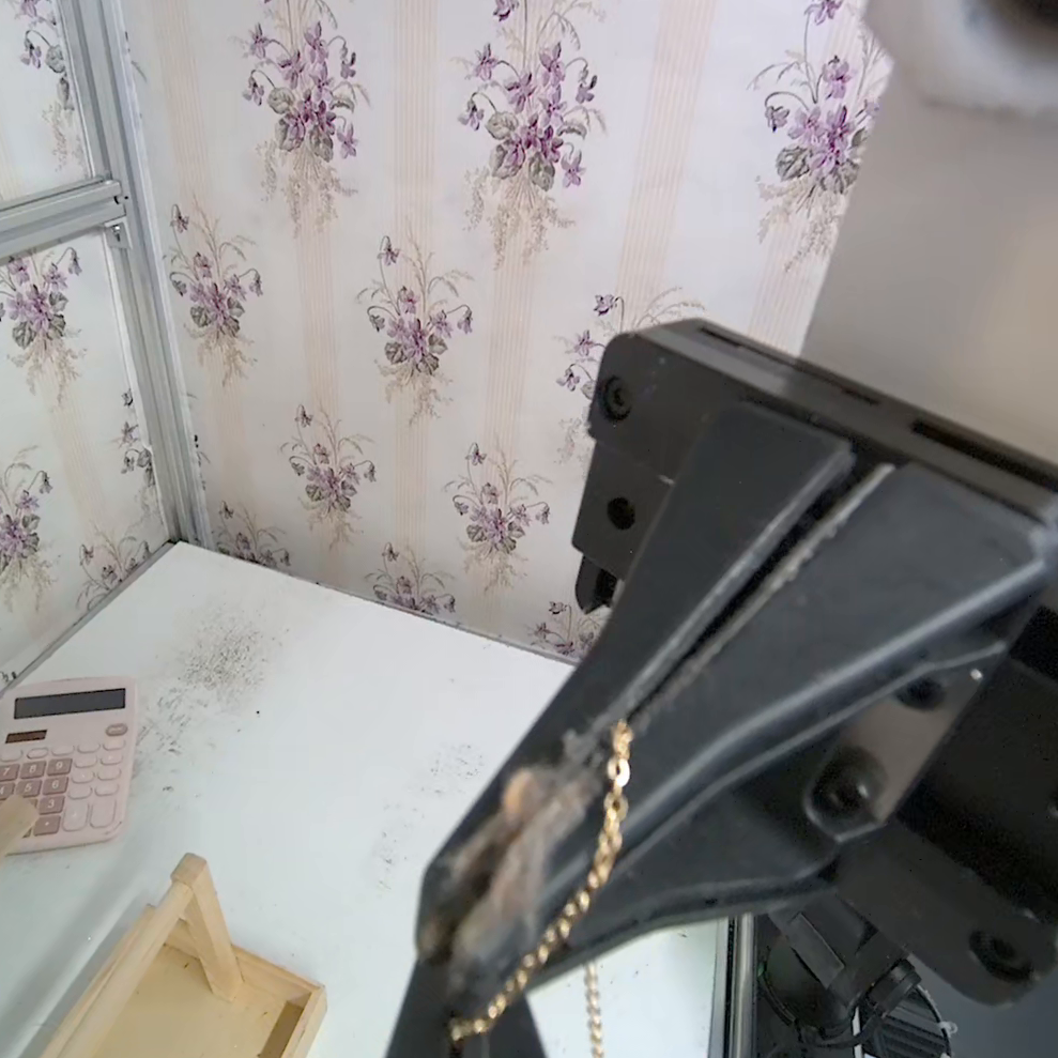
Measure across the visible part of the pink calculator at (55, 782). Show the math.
True span ≈ 14.7 cm
Opposite edges: (46, 850), (69, 680)
Span in the image = √((69 − 46)² + (850 − 680)²) = 172 px
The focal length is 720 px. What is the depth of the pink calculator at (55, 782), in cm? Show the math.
Depth = focal length × true span / span in the image = 720 × 14.7 / 172 = 61.5 cm
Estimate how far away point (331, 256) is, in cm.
72.4
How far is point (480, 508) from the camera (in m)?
0.822
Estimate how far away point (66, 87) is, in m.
0.671
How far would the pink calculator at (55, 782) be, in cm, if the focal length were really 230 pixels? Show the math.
Depth = focal length × true span / span in the image = 230 × 14.7 / 172 = 19.7 cm
